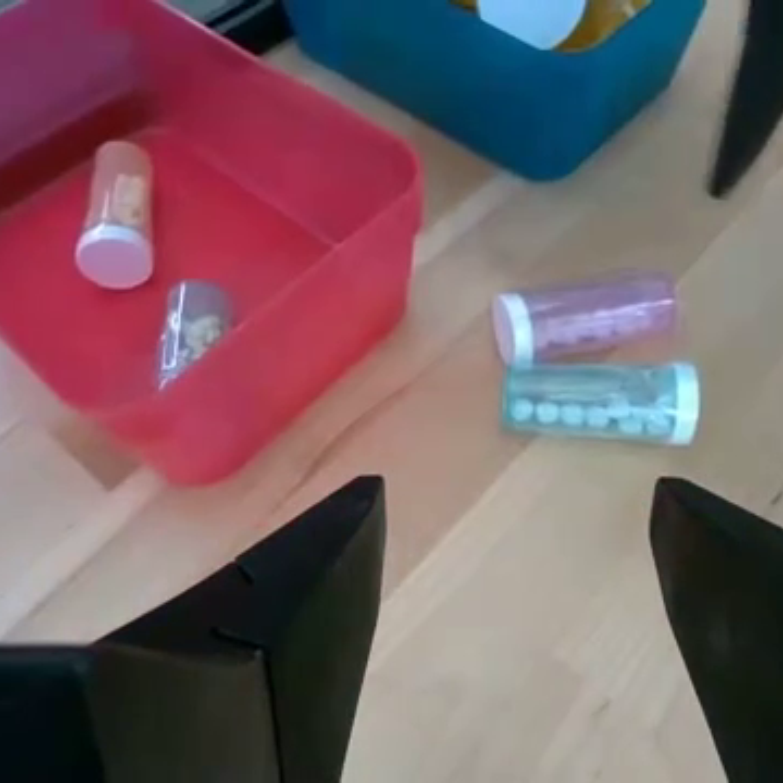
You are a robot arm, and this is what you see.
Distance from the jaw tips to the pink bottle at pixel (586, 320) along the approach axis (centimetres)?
Approximately 14.6cm.

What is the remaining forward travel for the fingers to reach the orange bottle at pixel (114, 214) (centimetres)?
Approximately 18.0cm.

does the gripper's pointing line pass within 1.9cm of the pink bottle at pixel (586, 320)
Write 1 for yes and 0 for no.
0

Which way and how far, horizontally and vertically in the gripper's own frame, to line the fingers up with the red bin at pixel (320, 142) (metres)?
Left: 0.059m, up: 0.056m.

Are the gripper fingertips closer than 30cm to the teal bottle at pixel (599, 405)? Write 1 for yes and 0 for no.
1

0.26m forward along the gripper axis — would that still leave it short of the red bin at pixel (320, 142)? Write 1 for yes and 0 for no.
0

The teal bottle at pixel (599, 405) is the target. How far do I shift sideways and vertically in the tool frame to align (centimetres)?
Right: 3.8cm, down: 2.7cm.

